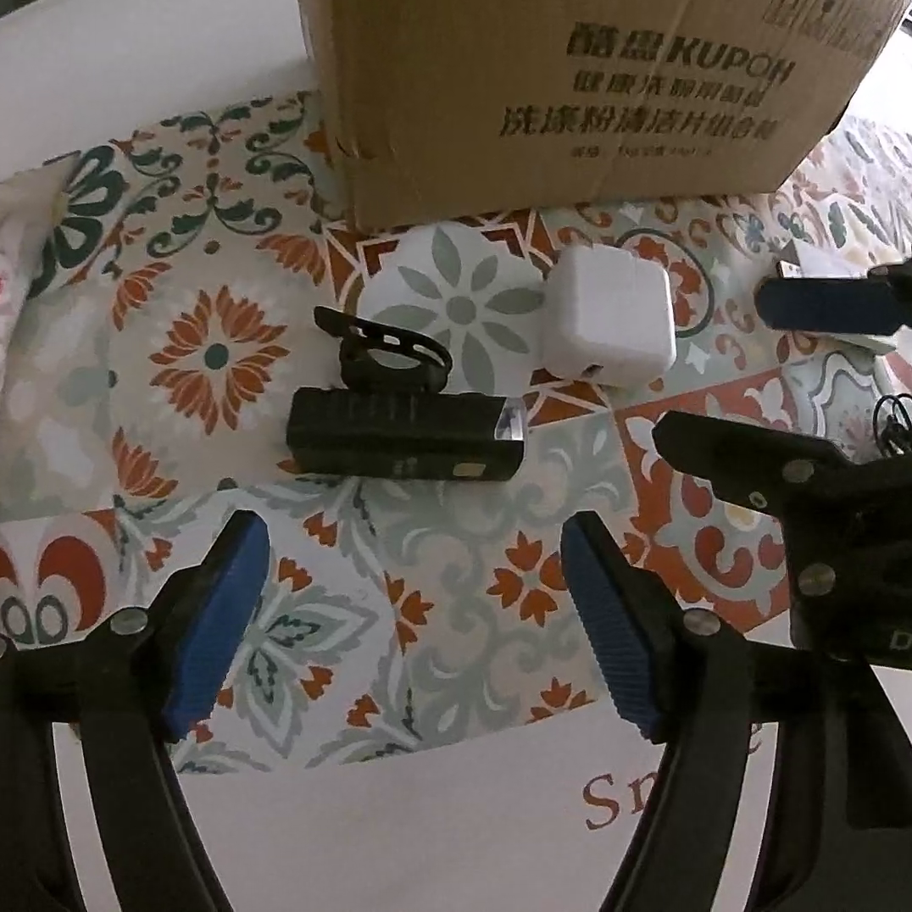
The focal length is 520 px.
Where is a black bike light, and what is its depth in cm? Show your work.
Pixel: (404, 434)
Opposite edges: (304, 387), (524, 433)
Span in the image = sqrt((524 - 304)^2 + (433 - 387)^2) = 225 px
True span: about 6.6 cm
Depth = focal length * true span / span in the image = 520 * 6.6 / 225 = 15.3 cm
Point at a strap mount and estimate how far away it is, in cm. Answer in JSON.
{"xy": [381, 353], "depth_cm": 17.6}
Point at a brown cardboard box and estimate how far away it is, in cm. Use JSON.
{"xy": [581, 46], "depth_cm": 12.4}
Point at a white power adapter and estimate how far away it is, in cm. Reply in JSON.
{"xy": [612, 319], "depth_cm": 16.3}
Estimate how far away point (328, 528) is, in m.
0.164
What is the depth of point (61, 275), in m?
0.192
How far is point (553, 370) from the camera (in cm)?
18.2
